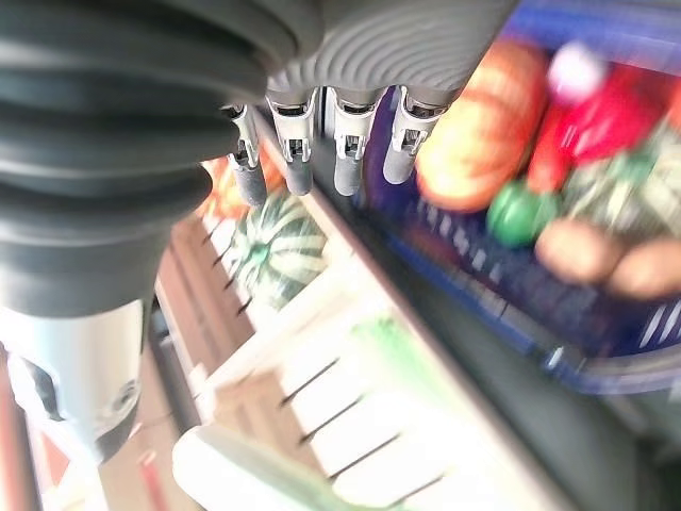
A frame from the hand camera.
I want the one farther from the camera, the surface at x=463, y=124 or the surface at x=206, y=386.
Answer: It would be the surface at x=206, y=386.
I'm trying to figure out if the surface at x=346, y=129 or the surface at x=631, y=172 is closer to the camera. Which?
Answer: The surface at x=346, y=129, it seems.
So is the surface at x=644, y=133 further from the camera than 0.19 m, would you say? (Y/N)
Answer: Y.
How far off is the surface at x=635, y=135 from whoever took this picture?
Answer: The surface at x=635, y=135 sits about 0.379 m away.
